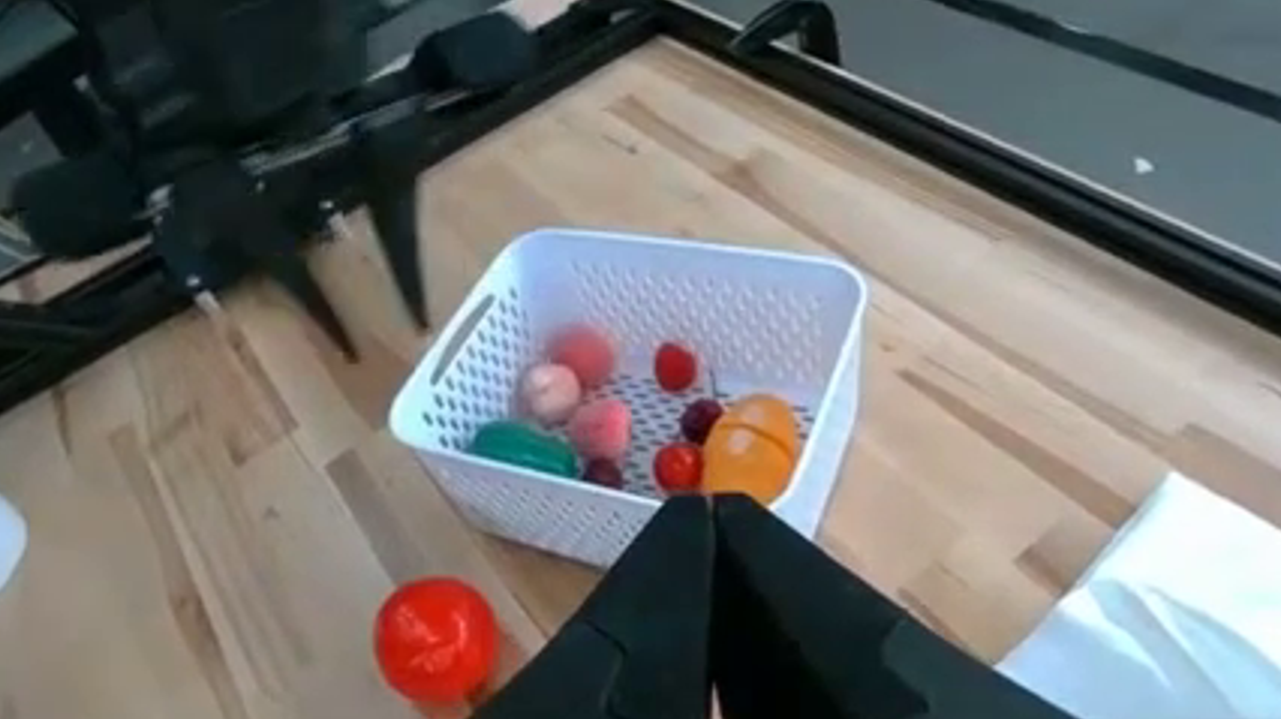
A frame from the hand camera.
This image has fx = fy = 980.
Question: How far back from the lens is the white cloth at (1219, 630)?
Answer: About 34.4 centimetres.

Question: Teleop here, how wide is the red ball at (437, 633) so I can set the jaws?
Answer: About 5.2 centimetres.

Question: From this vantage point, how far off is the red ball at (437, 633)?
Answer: About 42.0 centimetres.

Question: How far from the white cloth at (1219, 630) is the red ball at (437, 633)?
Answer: About 30.2 centimetres.

